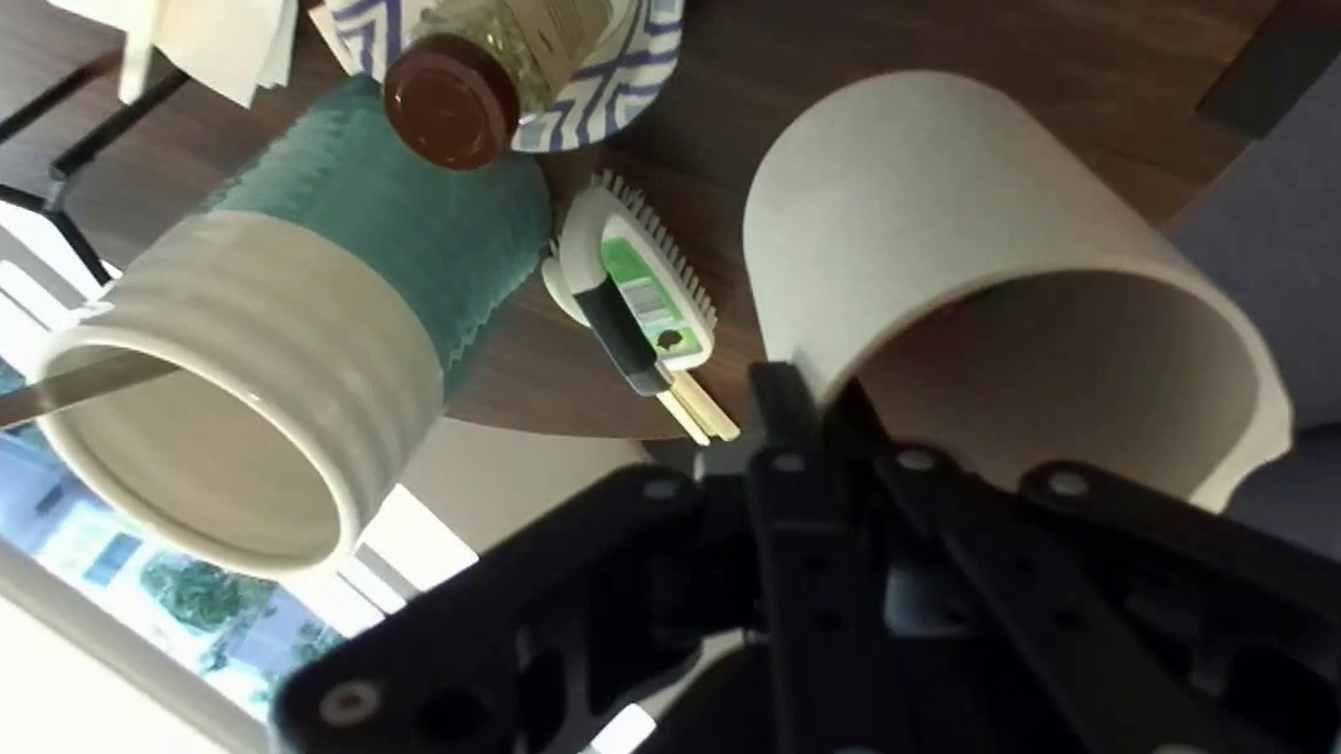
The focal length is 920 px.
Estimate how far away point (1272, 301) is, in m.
1.122
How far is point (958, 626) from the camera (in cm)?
10.1
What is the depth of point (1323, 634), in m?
0.096
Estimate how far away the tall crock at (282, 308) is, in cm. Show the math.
Actual size ~ 12.3 cm
Edges: (165, 232), (442, 412)
Size in the image = sqrt((442 - 165)**2 + (412 - 232)**2) = 330 px
Depth = focal length * actual size / size in the image = 920 * 12.3 / 330 = 34.3 cm
